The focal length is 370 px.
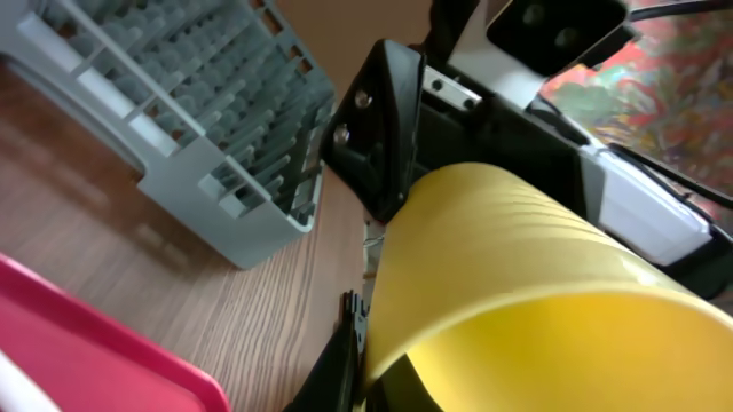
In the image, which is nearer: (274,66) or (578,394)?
(578,394)

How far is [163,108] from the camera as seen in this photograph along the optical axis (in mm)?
343

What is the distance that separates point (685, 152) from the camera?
8.528 ft

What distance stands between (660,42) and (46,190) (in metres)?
3.035

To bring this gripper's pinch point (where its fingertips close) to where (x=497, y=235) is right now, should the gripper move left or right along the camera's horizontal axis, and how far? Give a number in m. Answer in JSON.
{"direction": "right", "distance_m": 0.024}

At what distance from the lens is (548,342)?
0.096 meters

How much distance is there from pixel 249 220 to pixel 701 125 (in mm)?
3228

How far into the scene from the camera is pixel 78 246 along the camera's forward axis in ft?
1.022

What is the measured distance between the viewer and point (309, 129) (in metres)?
0.642

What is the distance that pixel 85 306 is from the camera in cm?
28.1

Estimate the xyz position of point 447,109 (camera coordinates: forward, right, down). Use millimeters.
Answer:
(191, 41, -50)

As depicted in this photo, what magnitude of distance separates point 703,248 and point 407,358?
0.386 metres

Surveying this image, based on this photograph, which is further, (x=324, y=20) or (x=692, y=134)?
(x=692, y=134)

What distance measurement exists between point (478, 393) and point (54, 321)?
0.314 meters

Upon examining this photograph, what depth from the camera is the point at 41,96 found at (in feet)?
1.130

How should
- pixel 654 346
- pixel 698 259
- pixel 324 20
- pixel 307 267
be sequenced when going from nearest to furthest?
pixel 654 346, pixel 698 259, pixel 307 267, pixel 324 20

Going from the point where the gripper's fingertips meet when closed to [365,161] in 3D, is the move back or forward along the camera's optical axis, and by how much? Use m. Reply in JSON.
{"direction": "forward", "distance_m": 0.056}

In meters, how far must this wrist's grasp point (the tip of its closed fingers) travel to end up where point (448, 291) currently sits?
0.044

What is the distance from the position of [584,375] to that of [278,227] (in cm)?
36.6

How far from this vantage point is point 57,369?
0.262 metres

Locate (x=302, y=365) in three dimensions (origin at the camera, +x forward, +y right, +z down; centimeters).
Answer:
(47.5, -8.2, 20.3)

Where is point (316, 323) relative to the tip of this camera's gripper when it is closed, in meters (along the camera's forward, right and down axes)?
(0.443, -0.072, 0.135)

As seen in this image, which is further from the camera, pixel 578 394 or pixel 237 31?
pixel 237 31

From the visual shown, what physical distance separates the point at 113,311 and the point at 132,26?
34.8cm

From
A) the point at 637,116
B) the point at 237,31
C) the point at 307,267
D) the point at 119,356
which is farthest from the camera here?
the point at 637,116

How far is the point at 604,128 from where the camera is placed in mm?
2567

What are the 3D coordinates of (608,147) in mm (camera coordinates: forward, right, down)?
(293, 192, -48)
